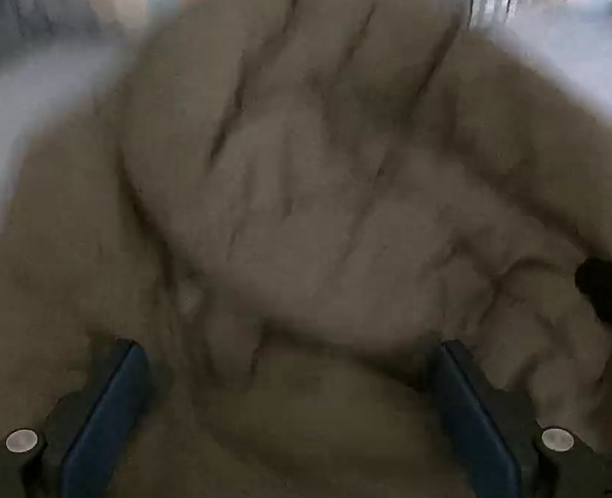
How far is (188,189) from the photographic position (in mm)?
125

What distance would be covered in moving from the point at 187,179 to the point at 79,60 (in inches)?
14.25

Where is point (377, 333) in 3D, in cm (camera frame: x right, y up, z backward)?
(1.9, -2.3, -12.1)

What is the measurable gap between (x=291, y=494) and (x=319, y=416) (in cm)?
2.2

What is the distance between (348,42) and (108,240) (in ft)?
0.346

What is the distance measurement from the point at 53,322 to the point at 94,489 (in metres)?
0.063

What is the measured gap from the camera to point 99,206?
0.137 meters

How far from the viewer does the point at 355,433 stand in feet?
0.359

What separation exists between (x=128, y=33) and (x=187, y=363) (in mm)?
372

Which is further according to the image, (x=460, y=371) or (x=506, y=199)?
(x=506, y=199)

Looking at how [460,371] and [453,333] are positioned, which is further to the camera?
[453,333]

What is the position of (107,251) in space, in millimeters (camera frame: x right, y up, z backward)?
(-61, -1, -132)

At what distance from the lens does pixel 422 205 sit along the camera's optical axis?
13.8 centimetres

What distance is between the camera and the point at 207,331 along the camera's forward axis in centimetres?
12.4

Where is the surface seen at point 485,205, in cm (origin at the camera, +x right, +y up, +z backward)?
(5.8, 1.3, -14.1)

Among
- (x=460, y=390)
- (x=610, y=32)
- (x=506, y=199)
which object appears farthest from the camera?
(x=610, y=32)

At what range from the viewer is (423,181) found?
14.1 centimetres

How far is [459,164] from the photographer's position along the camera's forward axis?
14.6 centimetres

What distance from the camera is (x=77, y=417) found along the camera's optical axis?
0.262ft

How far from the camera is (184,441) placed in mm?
108

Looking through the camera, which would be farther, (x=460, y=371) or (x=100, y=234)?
(x=100, y=234)

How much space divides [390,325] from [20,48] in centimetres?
46.7

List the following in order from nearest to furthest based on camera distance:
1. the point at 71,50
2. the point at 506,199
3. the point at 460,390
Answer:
the point at 460,390 < the point at 506,199 < the point at 71,50
